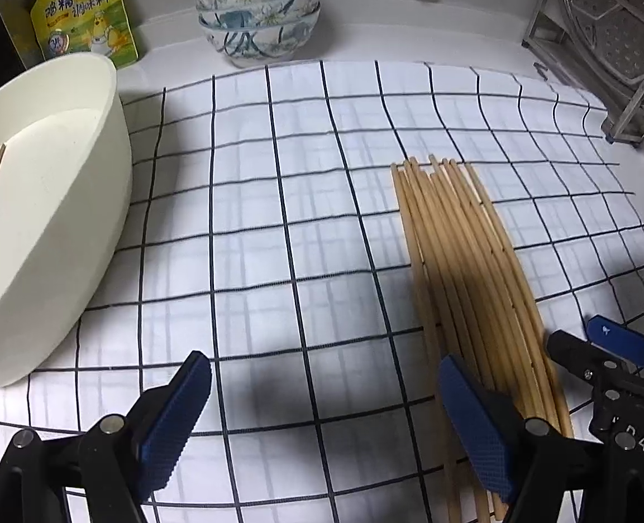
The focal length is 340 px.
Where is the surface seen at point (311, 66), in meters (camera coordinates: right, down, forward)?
(-0.009, -0.166, 0.259)

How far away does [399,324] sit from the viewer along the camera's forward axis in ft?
0.60

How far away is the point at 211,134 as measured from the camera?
244 millimetres

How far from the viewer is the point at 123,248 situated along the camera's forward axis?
199 millimetres

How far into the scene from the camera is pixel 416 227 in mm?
209

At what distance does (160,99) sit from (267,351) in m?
0.24

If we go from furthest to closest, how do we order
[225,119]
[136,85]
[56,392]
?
[136,85] → [225,119] → [56,392]

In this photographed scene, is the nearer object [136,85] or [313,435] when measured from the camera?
[313,435]

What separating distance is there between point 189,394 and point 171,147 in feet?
0.69

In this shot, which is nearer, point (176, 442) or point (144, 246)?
point (176, 442)

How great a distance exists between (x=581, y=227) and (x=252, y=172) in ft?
0.85

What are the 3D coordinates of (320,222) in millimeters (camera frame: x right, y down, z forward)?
(-1, -24, 211)

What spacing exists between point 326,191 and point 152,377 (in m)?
0.16

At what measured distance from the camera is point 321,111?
0.26 m

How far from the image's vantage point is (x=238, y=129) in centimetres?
24.6

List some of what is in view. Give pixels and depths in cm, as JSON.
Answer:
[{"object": "checked cloth", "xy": [315, 204], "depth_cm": 21.7}, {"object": "white basin", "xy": [63, 249], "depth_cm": 13.1}]

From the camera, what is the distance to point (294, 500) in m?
0.14

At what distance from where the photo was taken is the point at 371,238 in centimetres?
20.7
